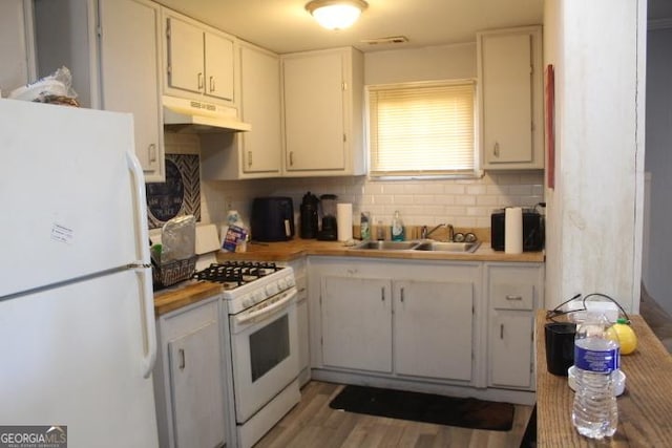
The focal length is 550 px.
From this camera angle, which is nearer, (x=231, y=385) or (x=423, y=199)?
(x=231, y=385)

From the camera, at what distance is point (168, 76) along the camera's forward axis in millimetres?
2877

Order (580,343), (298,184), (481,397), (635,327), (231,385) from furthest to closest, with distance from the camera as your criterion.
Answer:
(298,184) → (481,397) → (231,385) → (635,327) → (580,343)

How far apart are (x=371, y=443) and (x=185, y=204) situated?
70.7 inches

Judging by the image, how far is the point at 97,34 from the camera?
2449 mm

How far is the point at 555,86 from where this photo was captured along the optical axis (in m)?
2.28

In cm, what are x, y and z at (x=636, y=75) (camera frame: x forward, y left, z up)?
(176, -96, 47)

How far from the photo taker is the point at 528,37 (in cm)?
342

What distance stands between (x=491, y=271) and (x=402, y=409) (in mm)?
993

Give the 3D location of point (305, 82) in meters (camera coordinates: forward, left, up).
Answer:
(3.96, 0.22, 1.01)

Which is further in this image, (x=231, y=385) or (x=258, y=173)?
(x=258, y=173)

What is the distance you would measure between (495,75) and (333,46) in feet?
3.64

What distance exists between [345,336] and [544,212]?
1519mm

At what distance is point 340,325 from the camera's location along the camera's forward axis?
368 centimetres

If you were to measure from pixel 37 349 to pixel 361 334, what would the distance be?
2.33 m

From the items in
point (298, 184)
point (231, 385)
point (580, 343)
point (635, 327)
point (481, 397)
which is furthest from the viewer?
point (298, 184)

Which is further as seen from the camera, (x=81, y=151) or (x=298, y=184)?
(x=298, y=184)

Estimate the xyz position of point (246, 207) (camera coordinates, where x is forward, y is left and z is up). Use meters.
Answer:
(4.11, 0.67, 0.12)

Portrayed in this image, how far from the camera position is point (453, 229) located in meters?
3.95

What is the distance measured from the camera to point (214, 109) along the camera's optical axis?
322cm

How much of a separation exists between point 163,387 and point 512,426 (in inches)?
75.9

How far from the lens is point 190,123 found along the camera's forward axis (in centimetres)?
285

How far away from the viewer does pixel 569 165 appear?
1.84m
